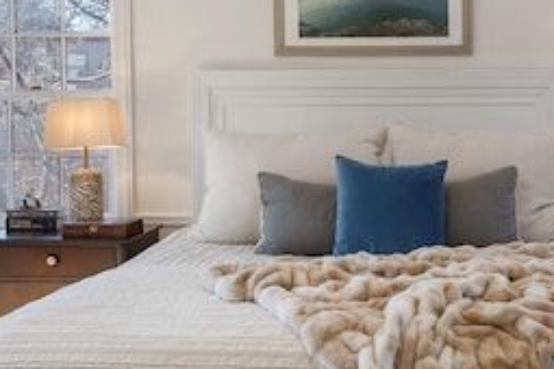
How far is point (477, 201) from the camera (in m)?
2.621
